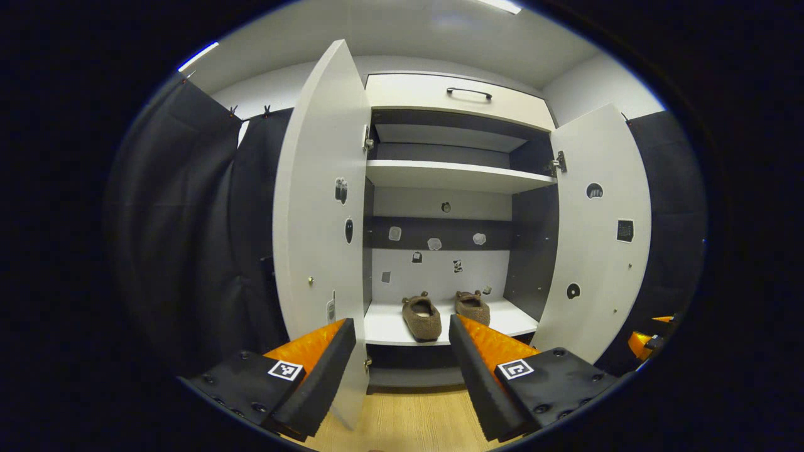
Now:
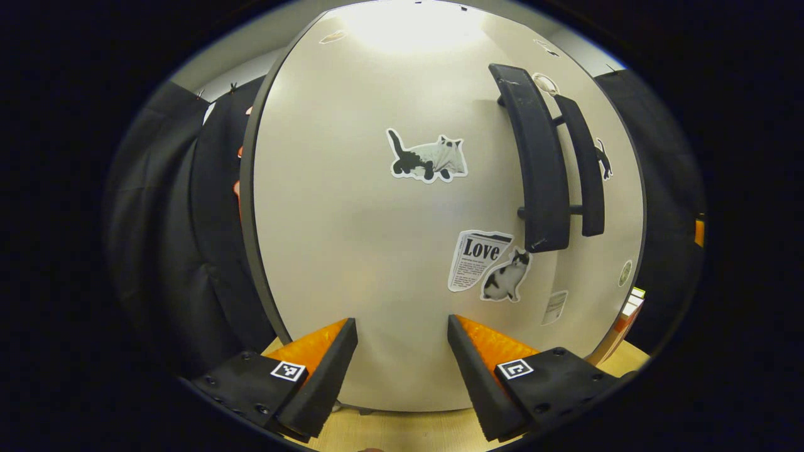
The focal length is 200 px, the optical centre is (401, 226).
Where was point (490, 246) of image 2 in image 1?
hidden
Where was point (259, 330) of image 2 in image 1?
[276, 335]
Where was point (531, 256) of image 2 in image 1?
hidden
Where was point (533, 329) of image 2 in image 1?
hidden
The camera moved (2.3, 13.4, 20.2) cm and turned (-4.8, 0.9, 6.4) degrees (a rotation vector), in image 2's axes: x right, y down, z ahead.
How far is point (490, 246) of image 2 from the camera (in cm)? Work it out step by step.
Same point in image 1: hidden, so can't triangulate
Estimated depth ~ 13.6 cm
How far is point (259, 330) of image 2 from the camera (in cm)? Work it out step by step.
Same point in image 1: (276, 335)
Lens distortion: too large to triangulate
Estimated depth ~ 63.2 cm
